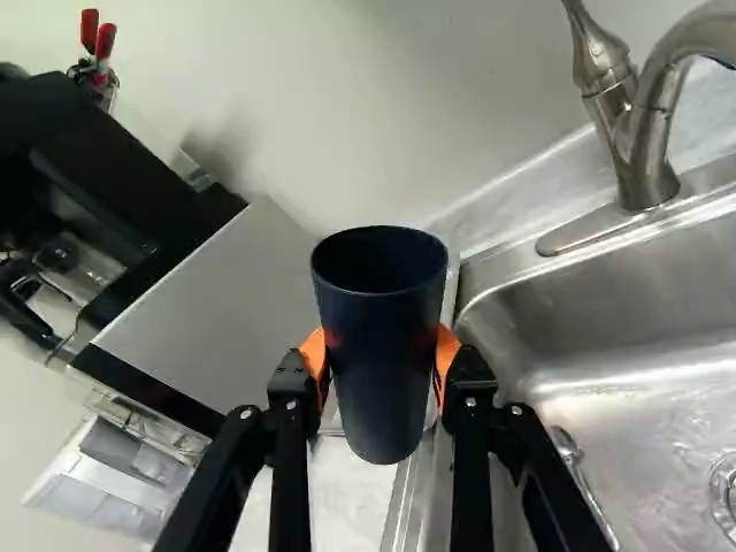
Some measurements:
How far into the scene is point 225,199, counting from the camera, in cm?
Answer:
48.9cm.
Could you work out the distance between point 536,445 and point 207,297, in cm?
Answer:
40.9cm.
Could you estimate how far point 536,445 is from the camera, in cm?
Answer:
10.4cm.
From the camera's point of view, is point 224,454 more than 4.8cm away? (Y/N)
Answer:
Y.
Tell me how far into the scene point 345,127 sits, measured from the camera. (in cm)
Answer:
46.1cm.
